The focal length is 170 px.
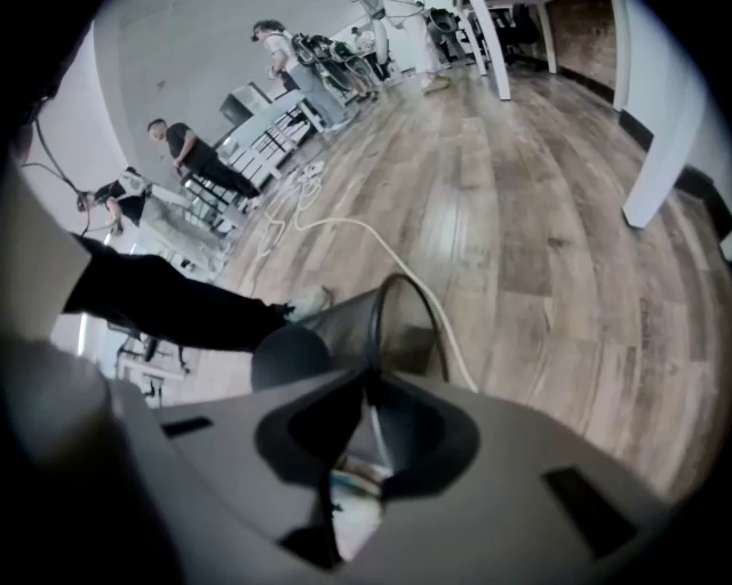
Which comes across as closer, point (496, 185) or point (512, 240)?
point (512, 240)

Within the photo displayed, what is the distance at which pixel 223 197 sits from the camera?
1908 mm

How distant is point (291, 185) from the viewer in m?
1.272

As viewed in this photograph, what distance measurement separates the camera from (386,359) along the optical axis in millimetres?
333

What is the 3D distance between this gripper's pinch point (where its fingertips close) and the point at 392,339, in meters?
0.249

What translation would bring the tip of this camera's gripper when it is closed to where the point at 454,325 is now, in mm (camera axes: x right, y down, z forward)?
(161, 17, 189)

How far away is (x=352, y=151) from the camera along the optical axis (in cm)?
93.5

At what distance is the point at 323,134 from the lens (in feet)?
6.280

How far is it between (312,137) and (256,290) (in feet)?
9.706

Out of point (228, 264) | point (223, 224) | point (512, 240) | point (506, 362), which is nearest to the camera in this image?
point (506, 362)

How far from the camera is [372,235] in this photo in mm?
498

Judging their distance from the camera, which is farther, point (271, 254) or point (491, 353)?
point (271, 254)

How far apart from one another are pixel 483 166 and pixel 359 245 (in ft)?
1.490

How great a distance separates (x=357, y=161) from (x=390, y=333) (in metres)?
0.919

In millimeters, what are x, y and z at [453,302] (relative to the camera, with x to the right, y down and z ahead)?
(159, 29, 312)

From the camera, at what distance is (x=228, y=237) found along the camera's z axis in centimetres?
201.6

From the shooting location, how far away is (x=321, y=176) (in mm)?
974

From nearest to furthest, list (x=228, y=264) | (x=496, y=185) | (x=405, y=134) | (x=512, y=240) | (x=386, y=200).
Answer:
(x=512, y=240), (x=496, y=185), (x=386, y=200), (x=405, y=134), (x=228, y=264)

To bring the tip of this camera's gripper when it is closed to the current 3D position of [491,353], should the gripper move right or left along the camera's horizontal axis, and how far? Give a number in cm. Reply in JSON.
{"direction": "right", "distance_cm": 21.0}

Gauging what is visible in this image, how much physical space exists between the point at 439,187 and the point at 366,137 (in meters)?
0.922

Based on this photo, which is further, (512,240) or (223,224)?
(223,224)

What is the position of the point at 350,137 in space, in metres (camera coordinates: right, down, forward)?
(-0.172, -1.236, 1.138)

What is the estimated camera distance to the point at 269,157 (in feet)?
7.419

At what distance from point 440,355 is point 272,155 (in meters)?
3.625

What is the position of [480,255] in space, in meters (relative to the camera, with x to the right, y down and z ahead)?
(0.227, -0.067, 0.317)

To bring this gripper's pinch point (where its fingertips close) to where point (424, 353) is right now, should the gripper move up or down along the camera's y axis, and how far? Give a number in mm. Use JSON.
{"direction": "down", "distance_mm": 71}

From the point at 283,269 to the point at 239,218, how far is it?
195.2cm
